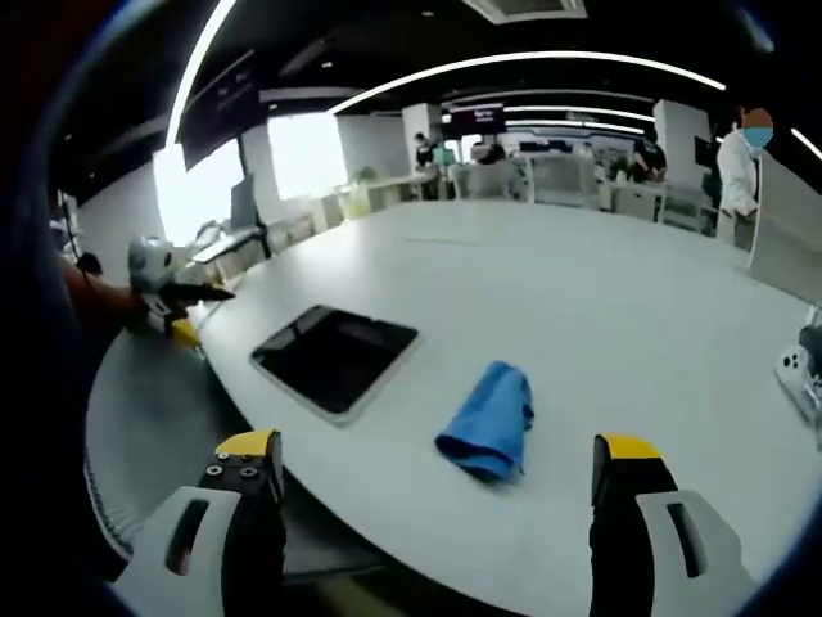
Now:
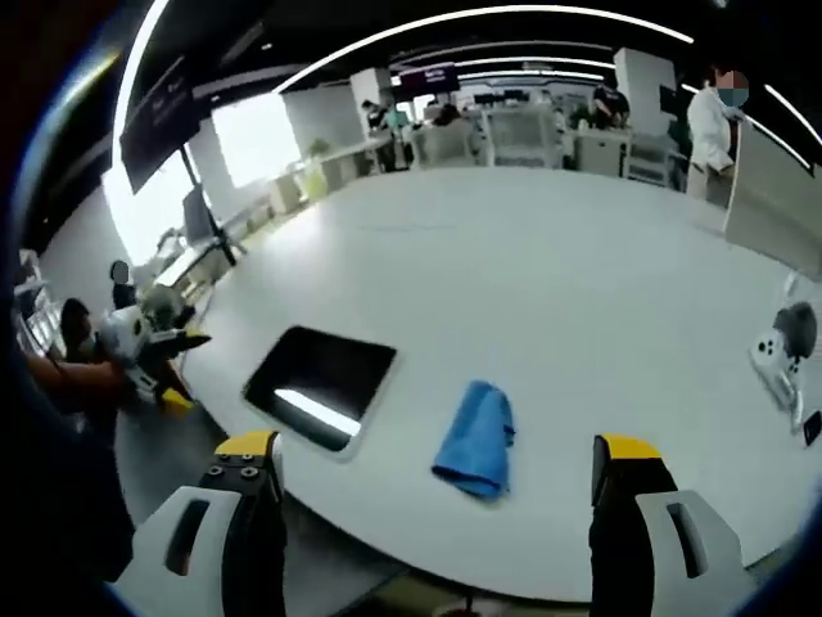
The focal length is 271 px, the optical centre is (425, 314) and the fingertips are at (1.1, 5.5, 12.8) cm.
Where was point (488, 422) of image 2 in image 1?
[507, 399]
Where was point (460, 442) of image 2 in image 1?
[475, 415]
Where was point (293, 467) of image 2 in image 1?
[289, 431]
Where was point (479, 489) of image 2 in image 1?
[491, 465]
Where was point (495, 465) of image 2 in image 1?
[510, 442]
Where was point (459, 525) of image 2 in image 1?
[458, 512]
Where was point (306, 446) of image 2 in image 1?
[305, 407]
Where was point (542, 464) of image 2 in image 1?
[560, 453]
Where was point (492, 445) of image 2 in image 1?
[509, 422]
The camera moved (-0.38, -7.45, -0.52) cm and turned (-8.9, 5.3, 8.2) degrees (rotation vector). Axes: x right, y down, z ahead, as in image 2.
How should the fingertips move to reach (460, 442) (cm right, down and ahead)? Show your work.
Same point in image 1: (475, 415)
Lens distortion: too large to triangulate
Estimated depth ≈ 22.9 cm
Right of the camera ≈ 3.2 cm
Down from the camera ≈ 11.9 cm
From the fingertips = (right, down, depth) − fingertips = (3.2, 11.9, 22.9) − (1.1, 5.5, 12.8) = (2.1, 6.4, 10.1) cm
Between the fingers? no
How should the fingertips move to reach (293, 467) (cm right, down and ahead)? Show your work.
Same point in image 1: (289, 431)
Lens distortion: too large to triangulate
Estimated depth ≈ 25.2 cm
Right of the camera ≈ -15.5 cm
Down from the camera ≈ 17.9 cm
From the fingertips = (right, down, depth) − fingertips = (-15.5, 17.9, 25.2) − (1.1, 5.5, 12.8) = (-16.6, 12.4, 12.4) cm
Between the fingers? no
